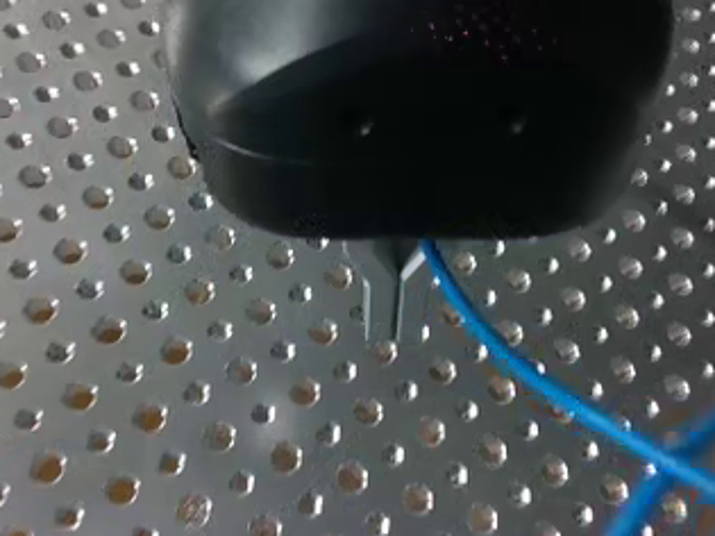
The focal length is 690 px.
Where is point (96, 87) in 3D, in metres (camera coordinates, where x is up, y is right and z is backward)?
(0.062, -0.089, -0.238)

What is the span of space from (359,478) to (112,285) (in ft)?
0.308

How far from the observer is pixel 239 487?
0.628 ft

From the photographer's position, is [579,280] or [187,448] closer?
[187,448]

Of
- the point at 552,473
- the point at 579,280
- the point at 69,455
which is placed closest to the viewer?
the point at 69,455

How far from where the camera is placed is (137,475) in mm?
186

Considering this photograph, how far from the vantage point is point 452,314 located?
230 millimetres

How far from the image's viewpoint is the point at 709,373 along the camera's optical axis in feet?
0.789

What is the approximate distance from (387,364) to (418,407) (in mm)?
16

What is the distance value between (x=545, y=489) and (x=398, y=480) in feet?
0.153

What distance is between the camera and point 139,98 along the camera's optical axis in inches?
9.40

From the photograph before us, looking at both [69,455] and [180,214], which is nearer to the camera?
[69,455]

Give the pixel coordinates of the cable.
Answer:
(534, 387)

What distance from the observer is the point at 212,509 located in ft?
0.610

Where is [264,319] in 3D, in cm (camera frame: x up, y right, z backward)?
(-1.6, -2.9, -21.5)

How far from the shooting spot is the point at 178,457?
19.0 cm

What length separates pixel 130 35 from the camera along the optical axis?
24.8 cm
